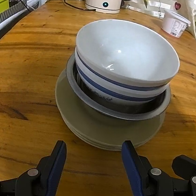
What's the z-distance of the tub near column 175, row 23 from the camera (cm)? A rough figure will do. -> 43
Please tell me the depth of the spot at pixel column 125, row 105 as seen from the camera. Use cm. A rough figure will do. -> 14
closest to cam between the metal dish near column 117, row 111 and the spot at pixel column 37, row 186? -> spot at pixel column 37, row 186
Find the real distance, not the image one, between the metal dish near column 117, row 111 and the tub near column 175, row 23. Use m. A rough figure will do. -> 0.51
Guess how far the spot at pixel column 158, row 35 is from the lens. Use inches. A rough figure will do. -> 6
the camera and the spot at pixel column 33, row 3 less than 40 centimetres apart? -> no
